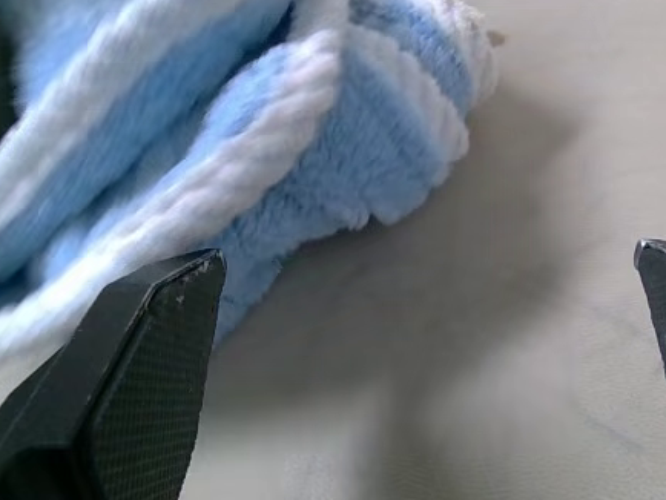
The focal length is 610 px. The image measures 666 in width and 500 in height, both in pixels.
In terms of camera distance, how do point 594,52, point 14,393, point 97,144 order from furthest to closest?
point 594,52 > point 97,144 > point 14,393

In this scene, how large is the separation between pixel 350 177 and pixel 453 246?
0.108ft

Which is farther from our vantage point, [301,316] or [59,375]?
[301,316]

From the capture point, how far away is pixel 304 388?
129 millimetres

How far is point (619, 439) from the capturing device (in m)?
0.11

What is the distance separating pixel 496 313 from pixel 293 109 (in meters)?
0.06

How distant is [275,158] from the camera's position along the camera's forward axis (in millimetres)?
101

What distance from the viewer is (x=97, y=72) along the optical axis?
10.1cm

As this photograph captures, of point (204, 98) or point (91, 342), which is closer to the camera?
point (91, 342)

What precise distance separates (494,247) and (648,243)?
4.5 centimetres

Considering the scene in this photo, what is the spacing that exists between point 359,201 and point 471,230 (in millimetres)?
31

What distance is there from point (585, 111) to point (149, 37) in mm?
112

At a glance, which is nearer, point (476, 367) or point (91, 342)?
point (91, 342)

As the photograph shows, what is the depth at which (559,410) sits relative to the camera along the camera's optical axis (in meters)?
0.11

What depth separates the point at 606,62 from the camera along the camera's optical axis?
0.537 ft

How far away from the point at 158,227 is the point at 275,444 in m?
0.05

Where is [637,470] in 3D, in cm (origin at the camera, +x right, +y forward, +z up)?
(5.4, 10.5, -3.9)

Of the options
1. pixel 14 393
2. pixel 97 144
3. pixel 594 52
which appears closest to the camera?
pixel 14 393

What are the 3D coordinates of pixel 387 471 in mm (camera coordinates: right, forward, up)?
(10, 116, -42)

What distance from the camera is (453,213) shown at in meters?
0.15

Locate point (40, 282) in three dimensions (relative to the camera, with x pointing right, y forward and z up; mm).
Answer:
(-53, 113, -6)

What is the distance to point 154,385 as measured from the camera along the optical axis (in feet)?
0.24

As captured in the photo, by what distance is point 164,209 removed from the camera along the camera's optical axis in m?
0.10
